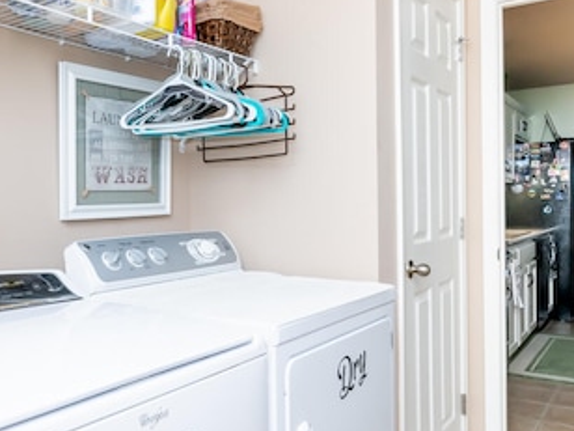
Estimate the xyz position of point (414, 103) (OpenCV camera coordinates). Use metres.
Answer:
(0.44, -0.40, 2.20)

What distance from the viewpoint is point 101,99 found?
1744 mm

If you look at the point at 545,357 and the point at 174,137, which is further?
the point at 545,357

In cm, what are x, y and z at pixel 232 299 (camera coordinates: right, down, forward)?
(-14, 21, 147)

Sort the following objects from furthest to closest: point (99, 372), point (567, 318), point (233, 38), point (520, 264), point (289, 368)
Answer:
point (567, 318)
point (520, 264)
point (233, 38)
point (289, 368)
point (99, 372)

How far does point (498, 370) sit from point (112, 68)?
2068mm

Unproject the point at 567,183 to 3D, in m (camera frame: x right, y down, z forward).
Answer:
(2.54, -0.30, 5.99)

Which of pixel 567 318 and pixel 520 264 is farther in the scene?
pixel 567 318

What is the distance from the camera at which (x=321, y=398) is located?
52.1 inches

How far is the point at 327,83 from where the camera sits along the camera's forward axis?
6.40 feet

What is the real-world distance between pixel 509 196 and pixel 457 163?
3.53 metres

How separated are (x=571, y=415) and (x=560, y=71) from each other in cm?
366

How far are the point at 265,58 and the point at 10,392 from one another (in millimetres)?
1571

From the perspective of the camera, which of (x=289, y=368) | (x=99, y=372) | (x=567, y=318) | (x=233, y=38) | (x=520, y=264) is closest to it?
(x=99, y=372)

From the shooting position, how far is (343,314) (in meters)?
1.46

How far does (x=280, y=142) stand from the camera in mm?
2037

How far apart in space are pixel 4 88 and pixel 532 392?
11.2 ft

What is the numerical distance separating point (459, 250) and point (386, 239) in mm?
878

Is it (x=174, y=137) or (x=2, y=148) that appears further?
(x=174, y=137)

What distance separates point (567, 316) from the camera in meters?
6.08

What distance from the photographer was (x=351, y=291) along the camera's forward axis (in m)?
1.62

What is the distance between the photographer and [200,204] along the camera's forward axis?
7.16 feet

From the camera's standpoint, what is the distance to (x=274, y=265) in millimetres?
2046
